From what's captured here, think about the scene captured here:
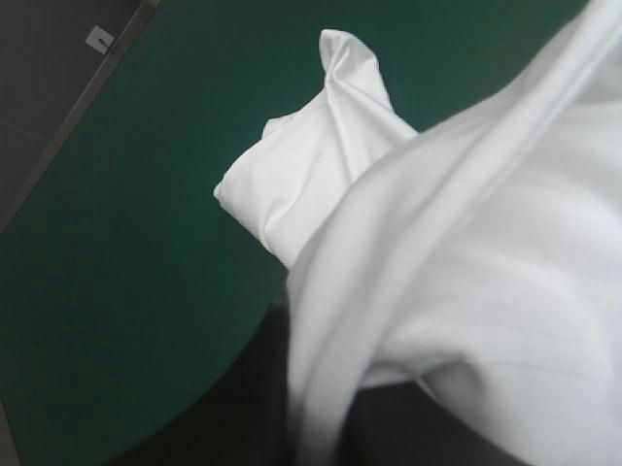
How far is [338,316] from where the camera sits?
10.9cm

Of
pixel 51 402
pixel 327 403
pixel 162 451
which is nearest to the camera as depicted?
pixel 162 451

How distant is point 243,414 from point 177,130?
48.1cm

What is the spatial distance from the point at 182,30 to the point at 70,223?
0.881ft

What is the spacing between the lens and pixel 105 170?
57.6 centimetres

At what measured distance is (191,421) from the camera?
6.9 cm

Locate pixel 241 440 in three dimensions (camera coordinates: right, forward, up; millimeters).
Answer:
(-9, 64, -30)

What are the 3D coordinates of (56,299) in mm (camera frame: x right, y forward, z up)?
(-284, 544, -100)

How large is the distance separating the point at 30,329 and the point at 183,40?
1.243ft

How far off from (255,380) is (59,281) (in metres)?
0.549

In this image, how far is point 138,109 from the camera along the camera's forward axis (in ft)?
1.901

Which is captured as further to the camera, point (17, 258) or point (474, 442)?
point (17, 258)

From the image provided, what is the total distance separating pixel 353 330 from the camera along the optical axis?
0.332ft

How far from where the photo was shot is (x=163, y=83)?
0.566m

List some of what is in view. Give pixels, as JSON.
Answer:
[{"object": "lifted T-shirt", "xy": [466, 292]}]

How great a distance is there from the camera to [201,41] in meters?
0.551

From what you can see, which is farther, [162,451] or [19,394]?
[19,394]

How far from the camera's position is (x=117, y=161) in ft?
1.866
